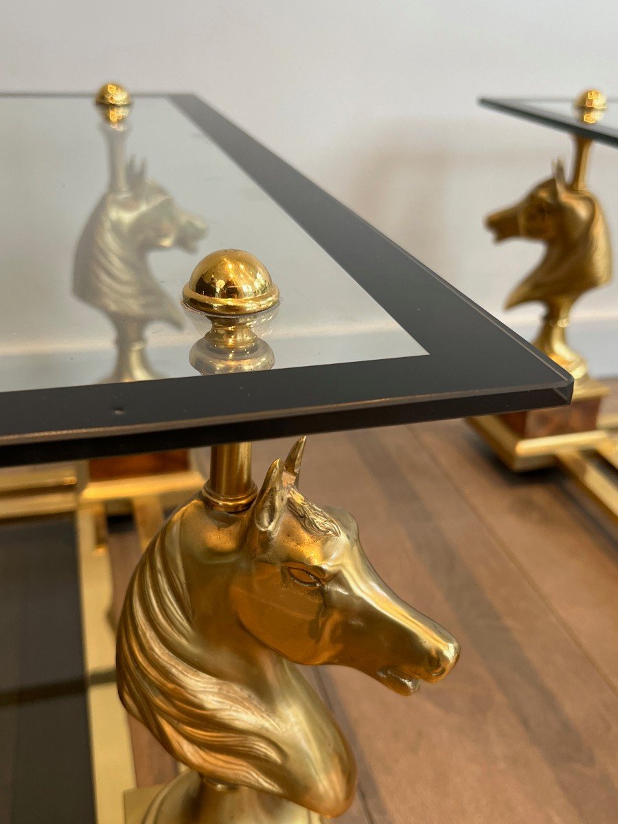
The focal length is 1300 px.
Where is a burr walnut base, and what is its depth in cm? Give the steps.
Location: (560, 415)
Edge pixels: (512, 430), (608, 392)
Apparent size = √((608 - 512)² + (430 - 392)²) = 103 px
Actual size ≈ 9.7 cm
Distance = focal length × actual size / apparent size = 1300 × 9.7 / 103 = 122.4 cm
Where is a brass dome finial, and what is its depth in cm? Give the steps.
Location: (230, 284)
Edge pixels: (185, 284), (276, 287)
Apparent size = √((276 - 185)² + (287 - 284)²) = 91 px
Actual size ≈ 4.0 cm
Distance = focal length × actual size / apparent size = 1300 × 4.0 / 91 = 57.1 cm
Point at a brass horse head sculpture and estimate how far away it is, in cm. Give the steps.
Location: (250, 646)
Edge pixels: (230, 820), (302, 438)
Apparent size = √((302 - 230)² + (820 - 438)²) = 389 px
Actual size ≈ 18.9 cm
Distance = focal length × actual size / apparent size = 1300 × 18.9 / 389 = 63.2 cm
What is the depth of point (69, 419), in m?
0.482
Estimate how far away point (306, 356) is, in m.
0.537
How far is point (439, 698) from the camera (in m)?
0.911
